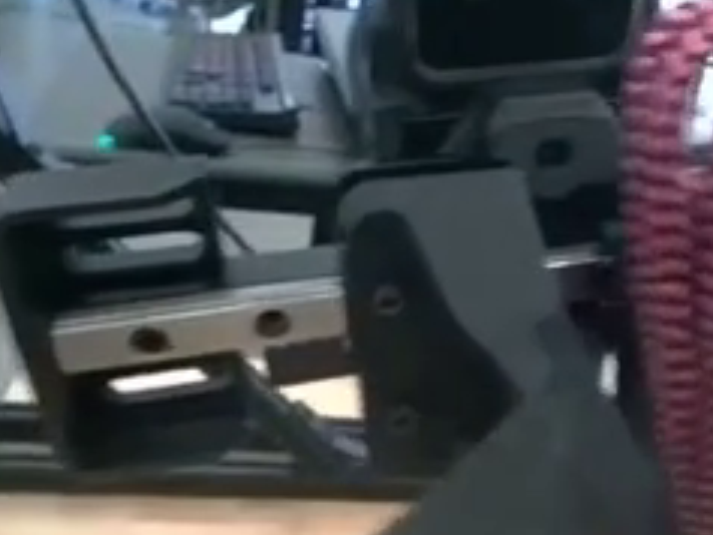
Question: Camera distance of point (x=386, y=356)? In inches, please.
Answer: Approx. 6.6in.

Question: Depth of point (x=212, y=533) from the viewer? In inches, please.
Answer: Approx. 24.8in.

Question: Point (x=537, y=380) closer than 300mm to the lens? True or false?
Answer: True.

